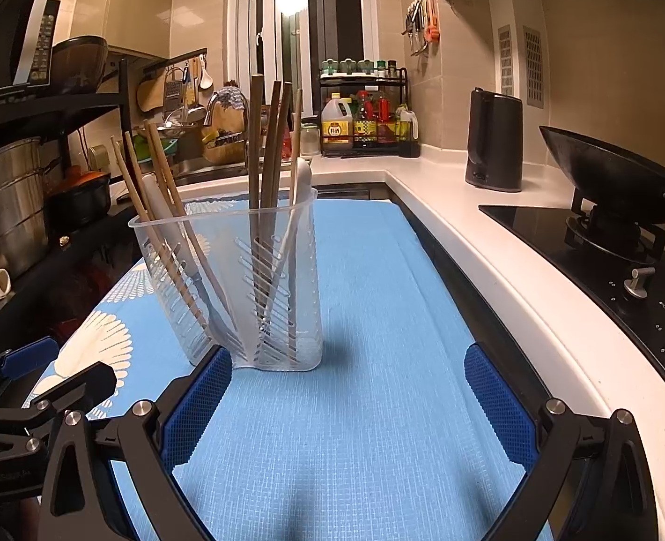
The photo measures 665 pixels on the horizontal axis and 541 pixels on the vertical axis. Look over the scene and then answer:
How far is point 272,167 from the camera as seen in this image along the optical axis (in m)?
0.162

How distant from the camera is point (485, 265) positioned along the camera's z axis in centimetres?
29.1

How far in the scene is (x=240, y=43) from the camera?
1.105m

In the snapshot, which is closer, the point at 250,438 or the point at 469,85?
the point at 250,438

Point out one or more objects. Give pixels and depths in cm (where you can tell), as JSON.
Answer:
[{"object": "mat", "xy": [371, 430], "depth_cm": 19.1}, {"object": "wok", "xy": [619, 177]}, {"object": "black kettle", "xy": [495, 139], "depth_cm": 53.6}, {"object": "hob", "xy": [628, 271]}, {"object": "white counter", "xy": [464, 224], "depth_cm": 40.1}, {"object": "holder", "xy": [235, 280], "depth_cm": 20.9}]

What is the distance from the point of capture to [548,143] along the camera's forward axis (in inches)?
13.46

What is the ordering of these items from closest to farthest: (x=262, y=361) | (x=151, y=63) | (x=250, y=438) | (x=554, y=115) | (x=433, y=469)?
(x=433, y=469)
(x=250, y=438)
(x=262, y=361)
(x=554, y=115)
(x=151, y=63)

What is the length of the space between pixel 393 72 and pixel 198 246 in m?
1.268

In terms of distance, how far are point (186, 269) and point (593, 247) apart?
52.3 centimetres

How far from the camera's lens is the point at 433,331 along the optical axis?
0.279 meters

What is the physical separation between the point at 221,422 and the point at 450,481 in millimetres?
180

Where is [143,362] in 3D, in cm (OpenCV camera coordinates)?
(-21.0, 10.0, 25.5)

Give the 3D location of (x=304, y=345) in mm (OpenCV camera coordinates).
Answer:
(-25, 64, 242)

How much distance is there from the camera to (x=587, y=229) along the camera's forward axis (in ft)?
1.117

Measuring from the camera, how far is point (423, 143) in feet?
3.411

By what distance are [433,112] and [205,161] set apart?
1.075 meters

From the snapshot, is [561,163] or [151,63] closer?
[561,163]

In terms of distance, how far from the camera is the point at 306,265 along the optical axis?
0.207 m
